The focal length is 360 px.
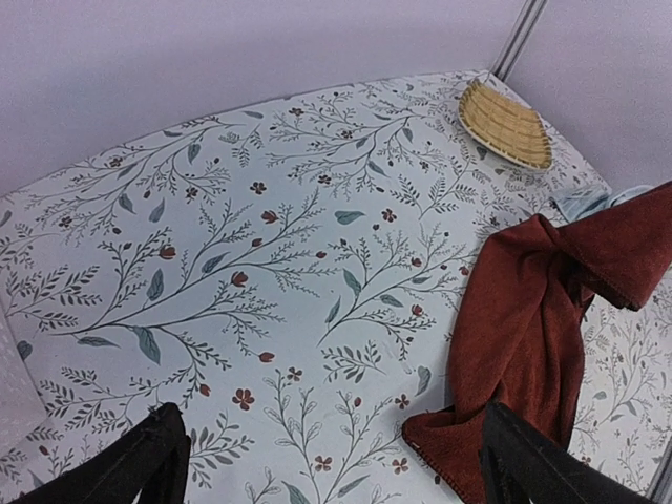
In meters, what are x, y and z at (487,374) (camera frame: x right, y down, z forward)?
(0.133, 0.109, 0.274)

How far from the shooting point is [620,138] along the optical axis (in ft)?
1.724

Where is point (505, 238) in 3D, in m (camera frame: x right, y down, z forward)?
(0.194, -0.009, 0.370)

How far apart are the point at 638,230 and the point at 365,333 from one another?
290mm

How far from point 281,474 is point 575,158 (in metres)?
0.690

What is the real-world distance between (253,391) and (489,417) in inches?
8.37

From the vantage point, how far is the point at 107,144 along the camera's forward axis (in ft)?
1.162

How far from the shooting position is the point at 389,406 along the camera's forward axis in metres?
0.272

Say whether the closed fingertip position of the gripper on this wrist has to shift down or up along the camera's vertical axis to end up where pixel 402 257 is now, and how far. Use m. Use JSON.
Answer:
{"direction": "up", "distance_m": 0.041}

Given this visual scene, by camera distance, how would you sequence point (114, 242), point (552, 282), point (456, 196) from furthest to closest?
1. point (456, 196)
2. point (552, 282)
3. point (114, 242)

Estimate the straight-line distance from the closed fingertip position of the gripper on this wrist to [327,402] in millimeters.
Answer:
186

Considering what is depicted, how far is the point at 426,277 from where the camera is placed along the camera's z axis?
0.348 meters

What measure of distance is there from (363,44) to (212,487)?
546mm

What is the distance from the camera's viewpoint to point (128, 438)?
0.225 feet

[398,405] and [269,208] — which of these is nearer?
[398,405]

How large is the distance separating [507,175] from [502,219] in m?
0.095

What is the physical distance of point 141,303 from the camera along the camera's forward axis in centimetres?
27.7

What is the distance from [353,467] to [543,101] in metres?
0.772

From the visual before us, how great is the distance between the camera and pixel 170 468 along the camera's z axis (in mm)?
80

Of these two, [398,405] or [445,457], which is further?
[398,405]

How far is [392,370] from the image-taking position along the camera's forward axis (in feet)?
0.953

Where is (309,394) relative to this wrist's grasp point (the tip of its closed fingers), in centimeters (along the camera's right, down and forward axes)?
(-1.9, 6.5, 17.3)

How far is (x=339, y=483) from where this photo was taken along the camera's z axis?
232 millimetres

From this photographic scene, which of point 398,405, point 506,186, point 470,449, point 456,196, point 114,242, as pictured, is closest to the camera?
point 470,449

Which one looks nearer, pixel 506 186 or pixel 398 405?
pixel 398 405

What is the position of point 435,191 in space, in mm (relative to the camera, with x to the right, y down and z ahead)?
(124, -67, 417)

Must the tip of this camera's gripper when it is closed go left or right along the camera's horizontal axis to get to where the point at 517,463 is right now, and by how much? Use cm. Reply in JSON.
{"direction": "right", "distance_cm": 4.5}
